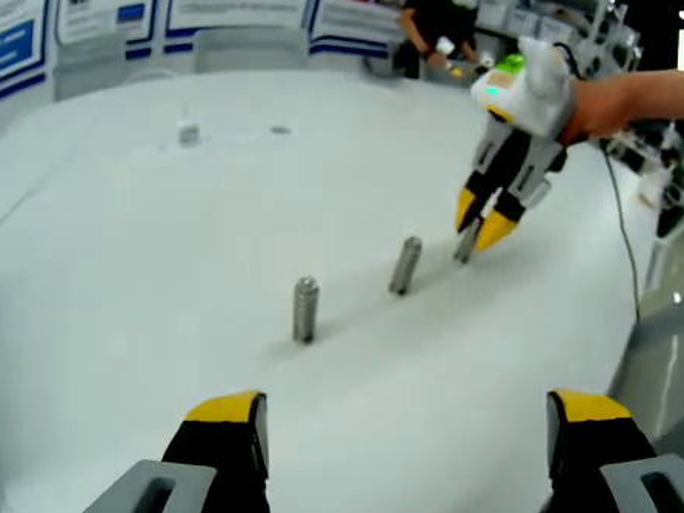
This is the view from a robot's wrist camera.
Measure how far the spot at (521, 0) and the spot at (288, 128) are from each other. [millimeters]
3706 mm.
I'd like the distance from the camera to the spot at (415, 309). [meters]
0.278 m.
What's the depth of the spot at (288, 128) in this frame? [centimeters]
55.7 cm.
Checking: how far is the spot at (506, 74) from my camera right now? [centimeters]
19.9 cm.
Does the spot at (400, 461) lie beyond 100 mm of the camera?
Yes.
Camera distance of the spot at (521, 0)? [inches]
92.3 in.
